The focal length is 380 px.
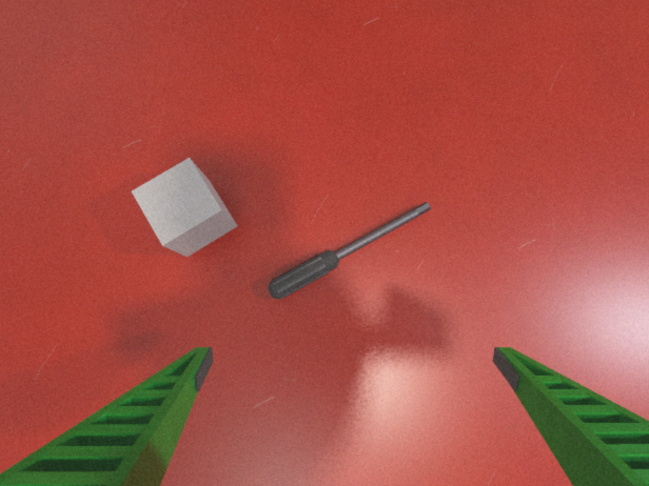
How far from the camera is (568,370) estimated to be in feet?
0.82

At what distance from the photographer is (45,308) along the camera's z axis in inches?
10.31

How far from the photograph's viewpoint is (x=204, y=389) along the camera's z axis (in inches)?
9.84

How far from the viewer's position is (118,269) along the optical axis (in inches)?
10.49

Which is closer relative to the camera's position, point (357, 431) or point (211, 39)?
point (357, 431)

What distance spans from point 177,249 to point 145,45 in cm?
17.5

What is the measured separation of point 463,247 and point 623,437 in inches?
7.53

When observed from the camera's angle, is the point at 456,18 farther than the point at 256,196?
Yes

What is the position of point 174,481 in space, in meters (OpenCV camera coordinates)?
(-0.094, 0.149, 0.240)

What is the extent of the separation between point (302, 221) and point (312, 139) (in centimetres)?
6.3

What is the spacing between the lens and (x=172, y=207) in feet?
0.76

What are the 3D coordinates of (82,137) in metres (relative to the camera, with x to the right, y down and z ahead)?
(-0.181, -0.079, 0.287)

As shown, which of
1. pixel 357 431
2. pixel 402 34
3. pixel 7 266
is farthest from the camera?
pixel 402 34

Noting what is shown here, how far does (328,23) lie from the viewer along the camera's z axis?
303mm

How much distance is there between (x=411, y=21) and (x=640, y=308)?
0.27 metres

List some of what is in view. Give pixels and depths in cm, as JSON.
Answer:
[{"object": "cube", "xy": [183, 208], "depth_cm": 23.2}, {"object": "screwdriver", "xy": [332, 259], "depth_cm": 25.2}]

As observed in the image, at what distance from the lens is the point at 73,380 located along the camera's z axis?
0.25 metres

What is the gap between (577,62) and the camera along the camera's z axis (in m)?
0.29
